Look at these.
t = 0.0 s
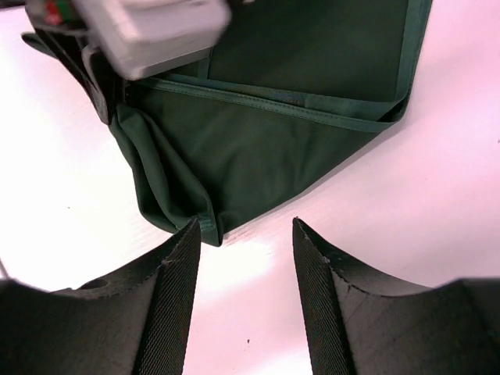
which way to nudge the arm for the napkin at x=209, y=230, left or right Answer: left
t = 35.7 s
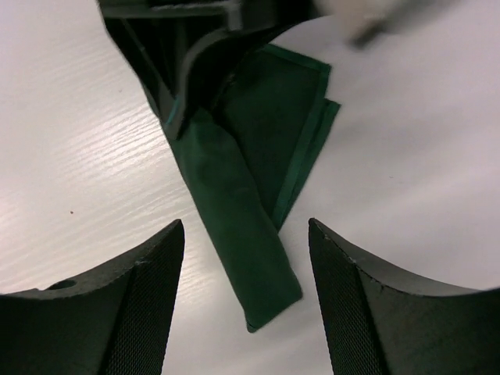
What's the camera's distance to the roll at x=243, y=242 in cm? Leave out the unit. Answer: 19.1
